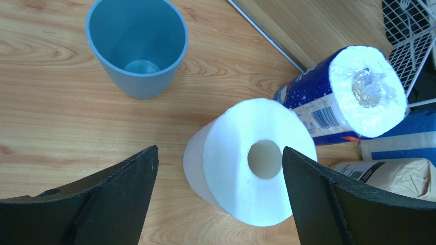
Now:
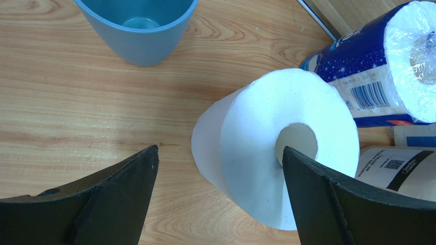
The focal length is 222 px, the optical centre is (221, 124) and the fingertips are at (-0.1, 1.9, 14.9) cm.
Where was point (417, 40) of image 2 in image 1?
[353, 75]
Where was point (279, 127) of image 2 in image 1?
[249, 143]
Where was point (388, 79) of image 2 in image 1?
[335, 104]
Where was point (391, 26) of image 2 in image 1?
[333, 65]
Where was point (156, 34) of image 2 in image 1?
[155, 77]
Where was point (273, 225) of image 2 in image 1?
[248, 222]
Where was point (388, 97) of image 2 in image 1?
[337, 118]
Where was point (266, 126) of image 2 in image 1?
[240, 143]
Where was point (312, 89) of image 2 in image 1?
[275, 113]
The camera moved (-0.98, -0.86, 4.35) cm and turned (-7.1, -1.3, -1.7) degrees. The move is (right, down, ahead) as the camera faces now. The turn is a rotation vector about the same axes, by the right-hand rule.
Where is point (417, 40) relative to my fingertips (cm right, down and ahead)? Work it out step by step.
Match in image 1: (353, 75)
Lens distortion: small
With the camera's turn undone = (353, 75) rotated by (7.1, 1.3, 1.7) degrees = (367, 49)
Shift in x = 367 - 417 = -50 px
Pixels from centre = 367 - 221 = 146 px
Depth = (focal length × move right - pixels from centre × move ahead) / shift = (222 × (-0.98) - 146 × 4.35) / (-50) = (-217.56 - 635.1) / (-50) = -852.66 / (-50) = 17.1 cm
Right of the camera ≈ 15.3 cm
Down from the camera ≈ -6.6 cm
From the fingertips = (right, down, depth) - fingertips = (15.3, -6.6, 17.1) - (-0.1, 1.9, 14.9) = (15.4, -8.5, 2.2) cm
Between the fingers? no
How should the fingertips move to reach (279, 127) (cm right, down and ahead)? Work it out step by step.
Match in image 1: (249, 143)
Lens distortion: small
With the camera's turn undone = (249, 143) rotated by (7.1, 1.3, 1.7) degrees = (254, 116)
Shift in x = 254 - 279 = -25 px
Pixels from centre = 254 - 221 = 33 px
Depth = (focal length × move right - pixels from centre × move ahead) / shift = (222 × (-0.98) - 33 × 4.35) / (-25) = (-217.56 - 143.55) / (-25) = -361.11 / (-25) = 14.4 cm
Right of the camera = (x - centre x) × depth / focal length = (279 - 221) × 14.4 / 222 = 3.8 cm
Down from the camera = (y - centre y) × depth / focal length = (127 - 124) × 14.4 / 222 = 0.2 cm
From the fingertips = (right, down, depth) - fingertips = (3.8, 0.2, 14.4) - (-0.1, 1.9, 14.9) = (3.9, -1.7, -0.5) cm
Between the fingers? maybe
